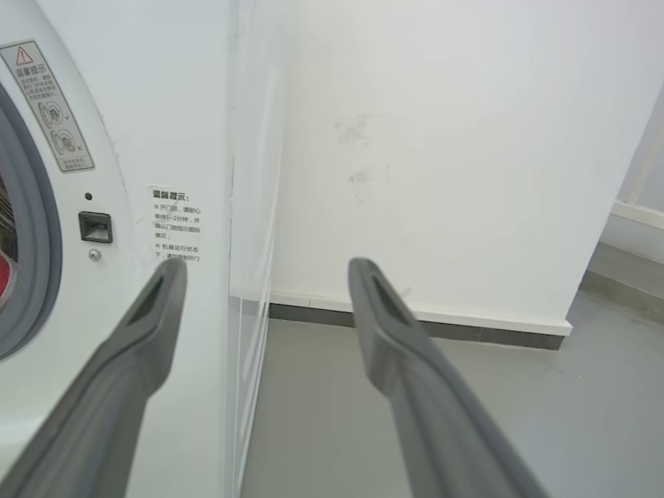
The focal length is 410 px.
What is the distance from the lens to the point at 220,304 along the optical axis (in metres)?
0.27

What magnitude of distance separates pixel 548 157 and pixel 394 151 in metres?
0.29

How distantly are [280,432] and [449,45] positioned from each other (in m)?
0.75

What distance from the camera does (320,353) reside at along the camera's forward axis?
0.91 m

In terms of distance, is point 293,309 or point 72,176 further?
point 293,309

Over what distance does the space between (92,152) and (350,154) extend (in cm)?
64.0

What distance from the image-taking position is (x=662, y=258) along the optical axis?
4.612 ft

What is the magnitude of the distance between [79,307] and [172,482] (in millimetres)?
189

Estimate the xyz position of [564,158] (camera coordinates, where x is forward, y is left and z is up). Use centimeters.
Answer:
(85.2, -43.7, 17.3)

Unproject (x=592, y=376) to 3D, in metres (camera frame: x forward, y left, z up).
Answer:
(0.965, -0.554, -0.275)

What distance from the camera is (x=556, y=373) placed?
3.156 feet

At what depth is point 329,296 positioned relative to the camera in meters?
0.98

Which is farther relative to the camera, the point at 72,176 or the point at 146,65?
the point at 72,176

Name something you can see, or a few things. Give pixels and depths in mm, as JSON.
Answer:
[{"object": "white wall", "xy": [463, 118], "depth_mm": 816}, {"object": "washing machine", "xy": [157, 103], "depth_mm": 212}]

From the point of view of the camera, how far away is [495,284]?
96.2 cm

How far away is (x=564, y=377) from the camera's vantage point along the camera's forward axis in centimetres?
95.1

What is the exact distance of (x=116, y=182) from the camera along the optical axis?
0.25 meters

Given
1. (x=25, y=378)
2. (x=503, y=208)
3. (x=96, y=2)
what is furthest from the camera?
(x=503, y=208)
